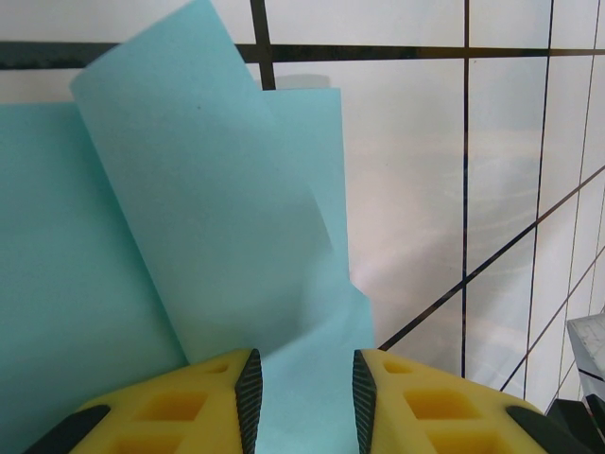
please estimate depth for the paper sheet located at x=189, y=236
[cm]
7.6 centimeters
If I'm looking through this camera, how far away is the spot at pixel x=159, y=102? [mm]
68 millimeters
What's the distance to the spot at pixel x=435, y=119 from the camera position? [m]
0.138 meters
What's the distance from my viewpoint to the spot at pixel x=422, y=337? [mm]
157 millimeters
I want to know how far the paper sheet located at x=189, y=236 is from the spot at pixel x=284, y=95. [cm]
4.1 centimeters
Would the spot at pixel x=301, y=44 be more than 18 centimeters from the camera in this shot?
no
